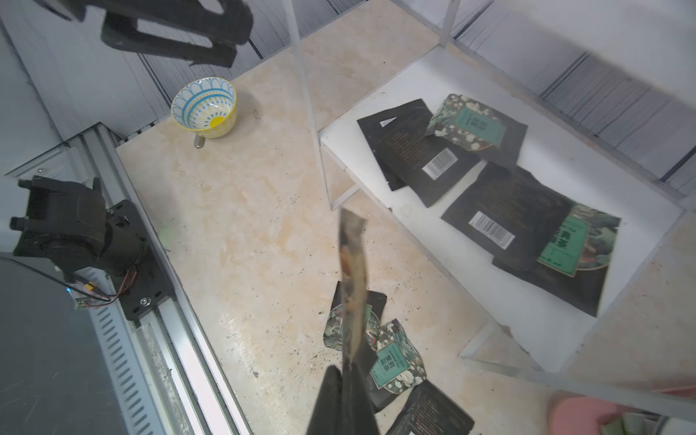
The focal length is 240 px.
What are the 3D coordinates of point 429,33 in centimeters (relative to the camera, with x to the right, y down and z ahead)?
(19.4, -41.5, 54.8)

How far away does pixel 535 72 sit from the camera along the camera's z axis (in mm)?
468

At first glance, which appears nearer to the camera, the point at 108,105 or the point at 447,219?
the point at 447,219

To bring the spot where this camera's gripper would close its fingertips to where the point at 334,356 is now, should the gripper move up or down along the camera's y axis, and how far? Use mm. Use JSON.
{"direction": "down", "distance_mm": 111}

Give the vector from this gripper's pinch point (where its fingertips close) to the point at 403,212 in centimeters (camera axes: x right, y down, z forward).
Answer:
(5.6, -6.7, 13.2)

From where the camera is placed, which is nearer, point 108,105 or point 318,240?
point 318,240

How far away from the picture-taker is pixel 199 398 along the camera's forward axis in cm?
33.0

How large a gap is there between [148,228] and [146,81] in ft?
1.009

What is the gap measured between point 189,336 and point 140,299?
0.096 m

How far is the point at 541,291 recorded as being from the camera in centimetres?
19.4

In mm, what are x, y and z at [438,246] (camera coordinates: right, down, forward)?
(83, 13, 214)

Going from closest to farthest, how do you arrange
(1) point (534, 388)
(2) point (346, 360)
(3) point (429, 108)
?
(2) point (346, 360)
(3) point (429, 108)
(1) point (534, 388)

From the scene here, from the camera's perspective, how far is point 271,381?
33.2 centimetres

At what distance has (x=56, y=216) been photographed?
0.879 feet

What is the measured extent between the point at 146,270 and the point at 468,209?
464 mm

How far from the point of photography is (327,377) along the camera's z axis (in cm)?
8.5

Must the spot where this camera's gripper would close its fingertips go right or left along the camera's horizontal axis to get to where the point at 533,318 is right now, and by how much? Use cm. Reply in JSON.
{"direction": "right", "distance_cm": 14.7}

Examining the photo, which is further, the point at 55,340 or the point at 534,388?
the point at 55,340

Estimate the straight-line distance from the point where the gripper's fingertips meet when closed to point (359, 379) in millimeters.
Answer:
13

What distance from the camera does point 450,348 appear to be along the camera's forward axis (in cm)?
33.1

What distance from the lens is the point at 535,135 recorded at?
0.799 feet

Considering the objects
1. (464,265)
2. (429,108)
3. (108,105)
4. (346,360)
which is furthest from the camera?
(108,105)

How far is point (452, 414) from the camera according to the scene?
30.2 centimetres

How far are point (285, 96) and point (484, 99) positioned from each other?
1.280 feet

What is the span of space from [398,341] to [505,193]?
21.7cm

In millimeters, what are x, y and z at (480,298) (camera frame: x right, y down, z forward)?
(111, 50, 197)

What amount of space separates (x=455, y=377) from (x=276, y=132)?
1.583 ft
